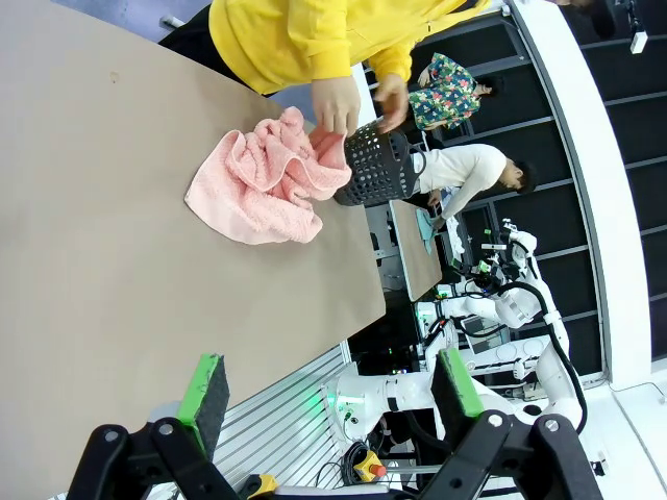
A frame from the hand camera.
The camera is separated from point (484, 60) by 3908 mm.
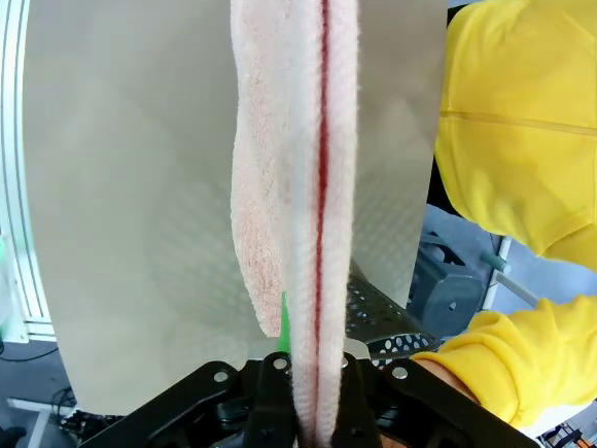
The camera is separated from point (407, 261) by 600 mm.
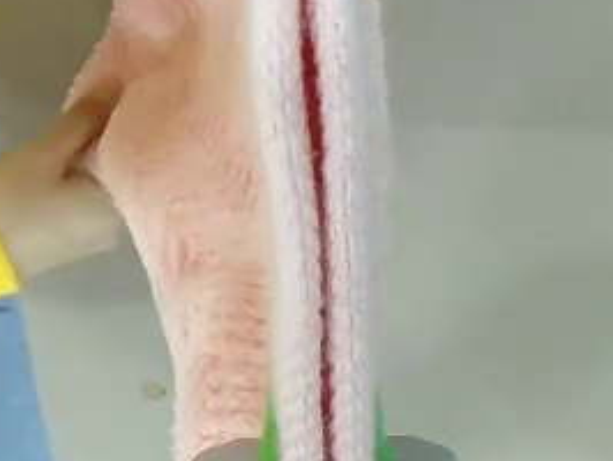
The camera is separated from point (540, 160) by 481 mm.
